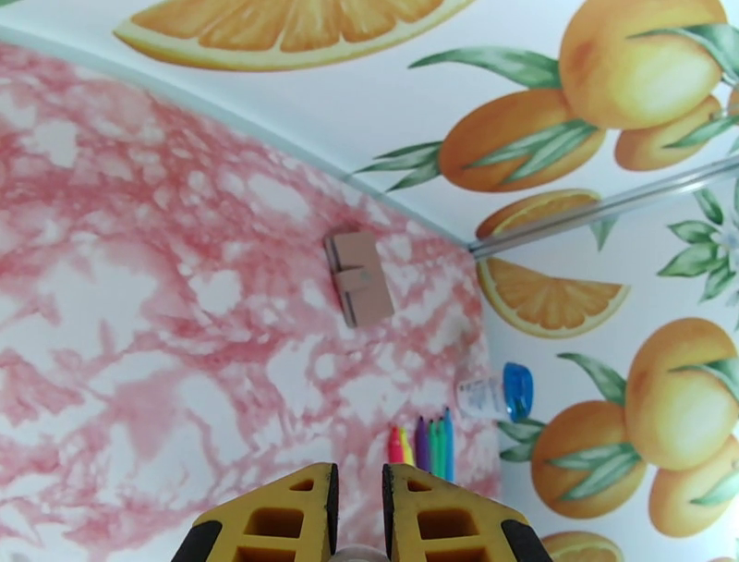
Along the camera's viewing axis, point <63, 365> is 19cm out.
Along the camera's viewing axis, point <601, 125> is 44cm out.
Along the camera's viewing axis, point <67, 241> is 21cm out.
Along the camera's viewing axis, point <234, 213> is 34cm out.
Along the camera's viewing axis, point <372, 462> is 40cm out.
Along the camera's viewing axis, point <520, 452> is 73cm out.
